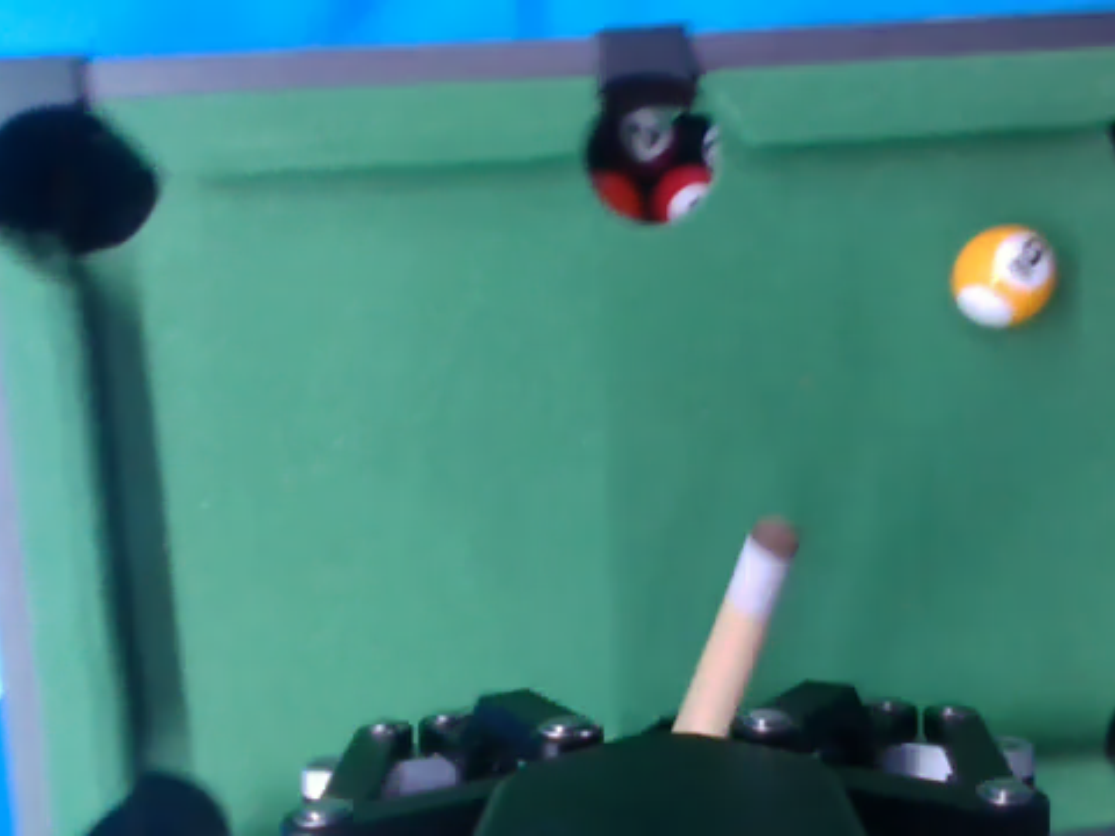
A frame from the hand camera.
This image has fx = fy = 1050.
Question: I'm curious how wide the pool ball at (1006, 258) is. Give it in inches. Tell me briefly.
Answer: 1.0 inches or so.

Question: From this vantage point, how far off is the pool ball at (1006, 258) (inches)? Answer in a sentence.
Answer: It's roughly 10.7 inches from the lens.

